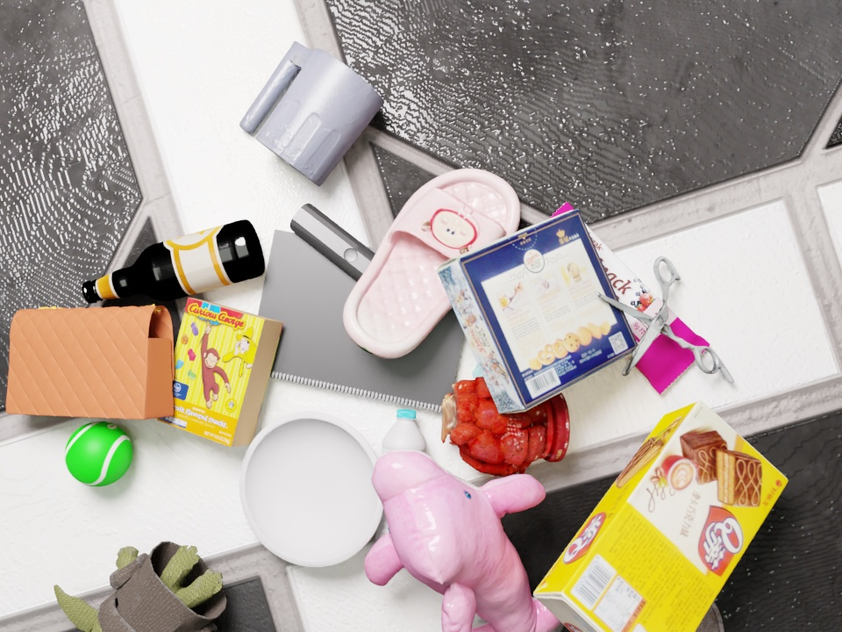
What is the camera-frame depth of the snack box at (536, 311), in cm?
72.7
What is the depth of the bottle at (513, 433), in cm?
76.2
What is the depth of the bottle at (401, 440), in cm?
79.0
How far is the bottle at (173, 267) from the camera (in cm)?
80.6
